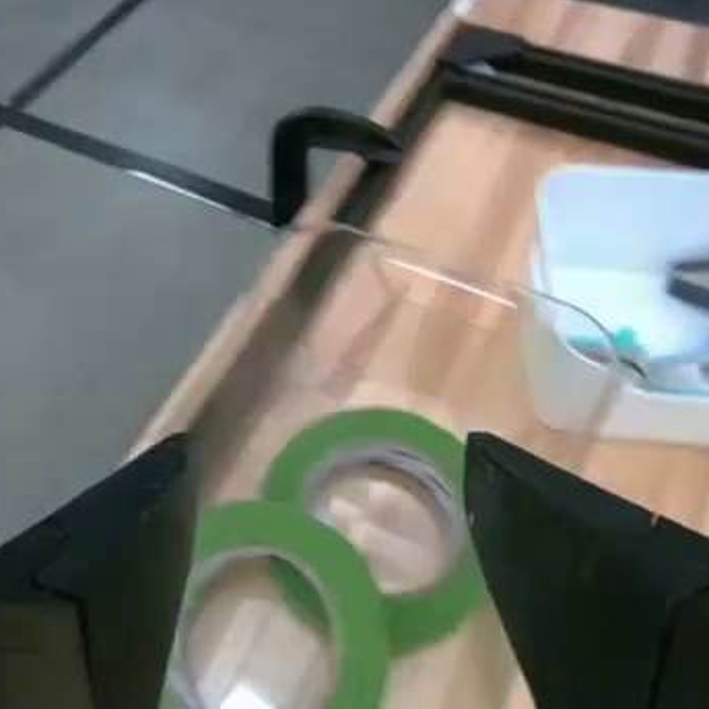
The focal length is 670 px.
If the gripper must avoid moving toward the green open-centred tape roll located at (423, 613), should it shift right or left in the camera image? left
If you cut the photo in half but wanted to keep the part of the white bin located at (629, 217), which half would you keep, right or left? right
